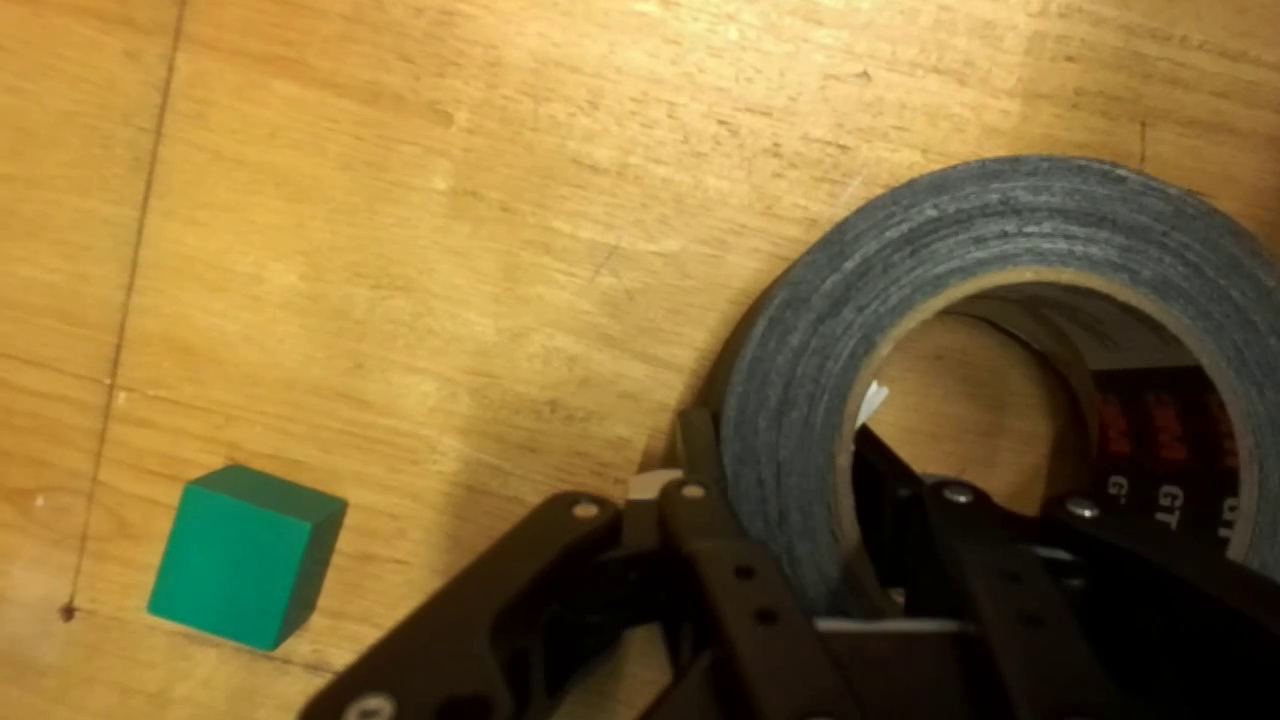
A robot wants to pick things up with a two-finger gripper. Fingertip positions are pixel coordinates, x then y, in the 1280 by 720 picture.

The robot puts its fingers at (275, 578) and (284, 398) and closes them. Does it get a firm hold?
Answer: No

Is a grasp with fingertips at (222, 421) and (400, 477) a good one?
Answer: No

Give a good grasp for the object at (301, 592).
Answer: [[159, 512], [366, 581]]

